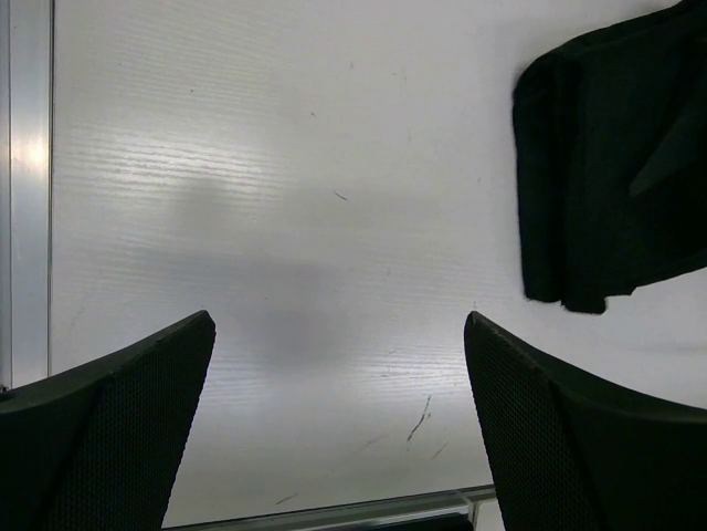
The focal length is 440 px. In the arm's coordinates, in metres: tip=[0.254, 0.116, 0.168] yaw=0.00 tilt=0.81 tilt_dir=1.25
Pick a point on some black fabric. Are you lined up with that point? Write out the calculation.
Black fabric: pixel (610, 160)
Where the gripper would land if it went straight down: (273, 265)
Gap right in the picture ≈ 0.257 m
Gap up in the picture ≈ 0.078 m
Picture right, in the arm's axes = (cos(yaw), sin(yaw)) = (cos(0.00), sin(0.00)) = (1.000, 0.000)
Picture up, in the arm's axes = (-sin(yaw), cos(yaw)) = (0.000, 1.000)
Move = gap right × picture right + gap up × picture up = 0.257 × (1.000, 0.000) + 0.078 × (0.000, 1.000) = (0.257, 0.078) m
New position = tip + move = (0.254, 0.116) + (0.257, 0.078) = (0.511, 0.194) m
Length of the move = √(0.257² + 0.078²) = 0.269 m
Lined up (within 0.02 m)? 0.269 ≥ 0.02, so no
